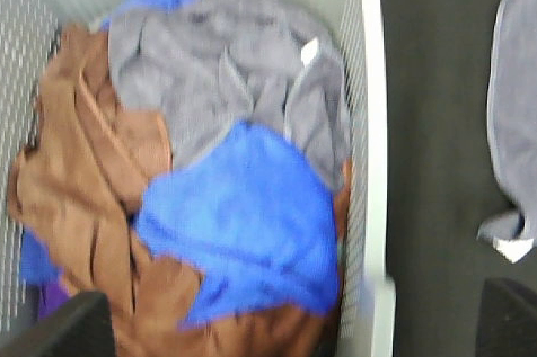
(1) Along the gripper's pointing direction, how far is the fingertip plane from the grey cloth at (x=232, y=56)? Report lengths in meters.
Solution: The forward distance from the fingertips along the gripper's axis to the grey cloth at (x=232, y=56) is 0.354 meters.
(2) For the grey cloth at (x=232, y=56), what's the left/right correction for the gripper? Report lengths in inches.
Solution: The horizontal offset in the image from the tool tip to the grey cloth at (x=232, y=56) is 1.6 inches left.
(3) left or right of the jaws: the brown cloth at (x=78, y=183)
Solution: From the hand's current position, the brown cloth at (x=78, y=183) is to the left.
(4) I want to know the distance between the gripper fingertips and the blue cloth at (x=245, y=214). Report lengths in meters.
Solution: Right now, the blue cloth at (x=245, y=214) is 0.287 meters from the gripper tips.
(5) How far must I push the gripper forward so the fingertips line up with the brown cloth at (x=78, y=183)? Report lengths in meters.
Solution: The approach depth from the fingertips to the brown cloth at (x=78, y=183) is about 0.282 meters.
